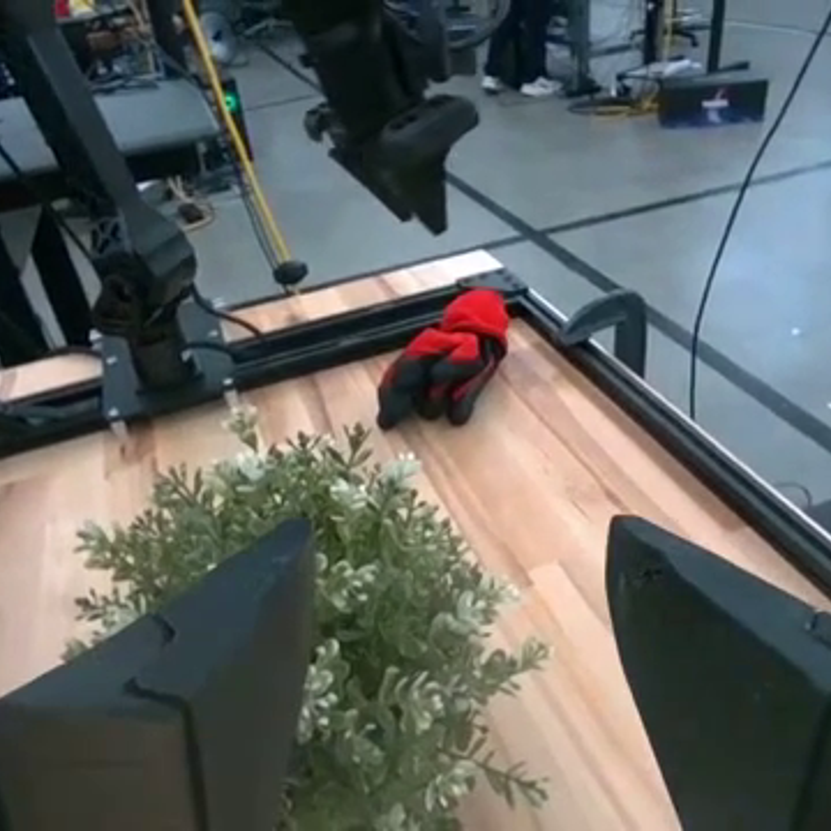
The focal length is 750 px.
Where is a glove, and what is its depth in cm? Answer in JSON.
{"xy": [435, 379], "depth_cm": 62.9}
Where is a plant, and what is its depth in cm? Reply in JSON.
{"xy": [409, 672], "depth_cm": 26.2}
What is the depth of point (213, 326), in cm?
78.2
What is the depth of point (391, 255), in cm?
315.7
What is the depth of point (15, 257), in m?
1.114
